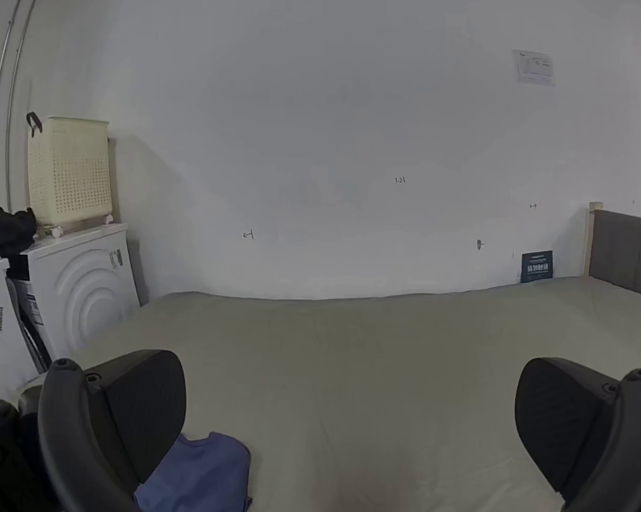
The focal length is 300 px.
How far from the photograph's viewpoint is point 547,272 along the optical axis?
3.607 ft

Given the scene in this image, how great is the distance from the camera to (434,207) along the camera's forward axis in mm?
1106

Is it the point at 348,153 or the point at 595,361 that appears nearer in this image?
the point at 595,361

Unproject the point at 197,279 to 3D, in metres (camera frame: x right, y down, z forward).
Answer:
(-0.576, 0.119, 1.321)

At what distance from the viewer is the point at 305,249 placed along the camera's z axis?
3.982 ft

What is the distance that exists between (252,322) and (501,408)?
2.628ft

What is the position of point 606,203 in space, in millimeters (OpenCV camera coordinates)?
(1403, -209, 978)

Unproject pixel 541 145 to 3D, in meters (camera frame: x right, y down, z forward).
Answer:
(0.949, -0.457, 0.971)

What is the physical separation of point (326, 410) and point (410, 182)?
87.3 cm

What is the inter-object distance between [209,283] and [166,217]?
0.37 m

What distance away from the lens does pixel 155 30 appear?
3.365ft

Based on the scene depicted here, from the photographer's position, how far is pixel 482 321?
0.85 metres

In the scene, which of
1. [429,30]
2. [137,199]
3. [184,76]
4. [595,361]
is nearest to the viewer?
[595,361]

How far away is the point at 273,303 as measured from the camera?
117.3cm

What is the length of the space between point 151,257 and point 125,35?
3.882 feet

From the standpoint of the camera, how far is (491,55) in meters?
0.90

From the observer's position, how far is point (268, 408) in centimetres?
59.1

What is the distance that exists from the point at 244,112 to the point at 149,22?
80.4cm

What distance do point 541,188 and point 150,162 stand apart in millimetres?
1790

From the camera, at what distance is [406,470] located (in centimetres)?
40.6

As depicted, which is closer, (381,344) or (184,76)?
(381,344)

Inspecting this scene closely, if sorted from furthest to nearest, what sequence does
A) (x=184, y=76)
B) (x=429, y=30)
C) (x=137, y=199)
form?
(x=137, y=199), (x=184, y=76), (x=429, y=30)

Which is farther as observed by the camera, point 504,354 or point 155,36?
point 155,36
